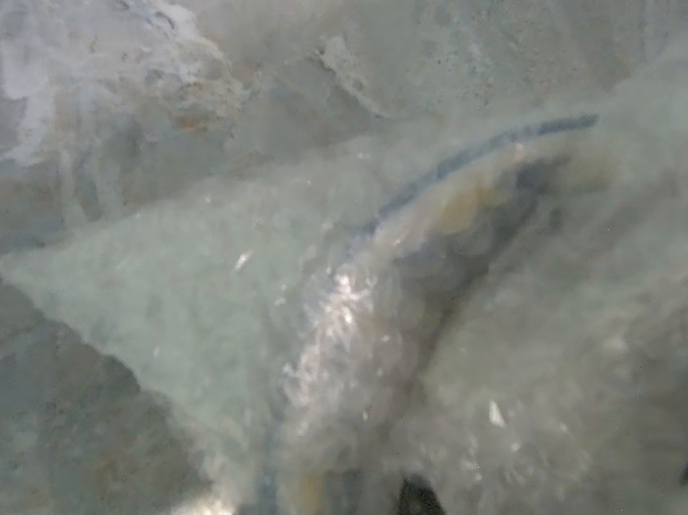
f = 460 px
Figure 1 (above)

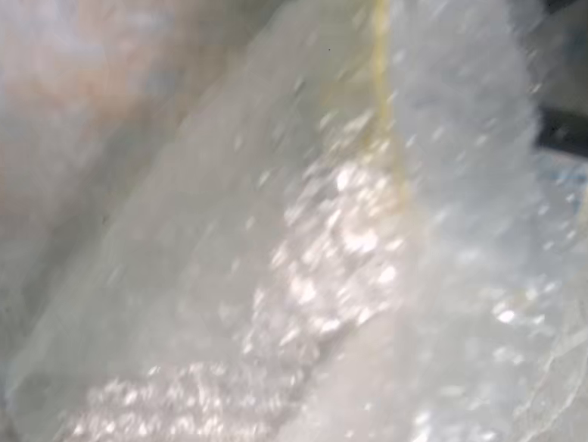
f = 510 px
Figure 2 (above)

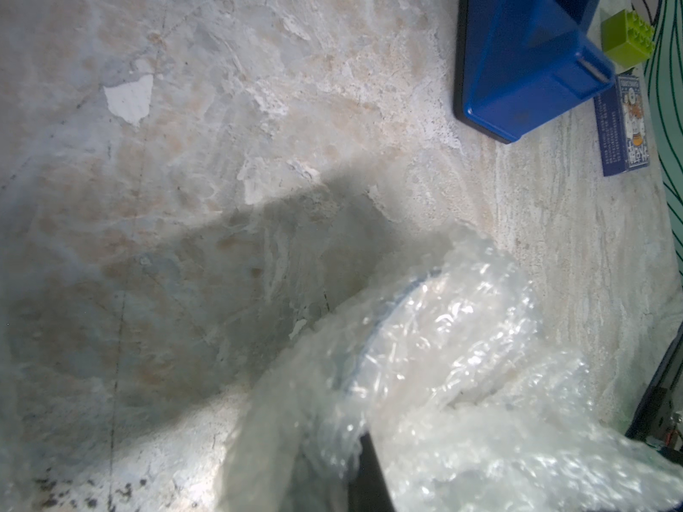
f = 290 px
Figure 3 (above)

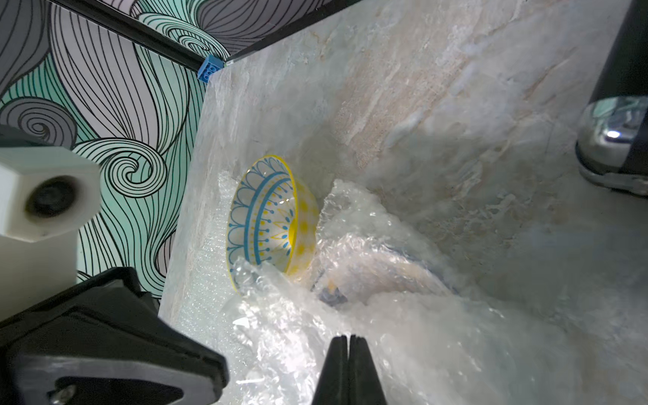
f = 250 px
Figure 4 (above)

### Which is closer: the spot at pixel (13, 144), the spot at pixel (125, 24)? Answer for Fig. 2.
The spot at pixel (13, 144).

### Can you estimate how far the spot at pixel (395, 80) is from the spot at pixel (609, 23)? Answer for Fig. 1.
Roughly 8.2 centimetres.

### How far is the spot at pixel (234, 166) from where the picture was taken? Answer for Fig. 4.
Roughly 42.2 centimetres.

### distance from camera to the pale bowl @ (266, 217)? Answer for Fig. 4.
Roughly 28.2 centimetres.

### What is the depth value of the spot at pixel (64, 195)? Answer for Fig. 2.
Roughly 13.9 centimetres.

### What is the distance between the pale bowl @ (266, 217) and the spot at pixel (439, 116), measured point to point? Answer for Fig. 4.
Roughly 19.3 centimetres.

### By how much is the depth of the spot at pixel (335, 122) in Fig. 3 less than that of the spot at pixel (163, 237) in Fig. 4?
49.5 centimetres.

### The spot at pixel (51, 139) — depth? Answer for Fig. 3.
Roughly 10.0 centimetres.

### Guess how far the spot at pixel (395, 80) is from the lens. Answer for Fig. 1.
Roughly 12.2 centimetres.

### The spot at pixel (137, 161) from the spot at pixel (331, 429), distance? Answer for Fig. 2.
Roughly 12.6 centimetres.

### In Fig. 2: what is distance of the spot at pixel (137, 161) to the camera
Roughly 15.4 centimetres.

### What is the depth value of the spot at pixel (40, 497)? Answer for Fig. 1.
Roughly 10.1 centimetres.

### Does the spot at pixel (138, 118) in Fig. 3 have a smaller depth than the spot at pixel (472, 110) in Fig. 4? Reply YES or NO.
YES.

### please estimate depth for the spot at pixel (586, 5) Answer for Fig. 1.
Roughly 14.5 centimetres.

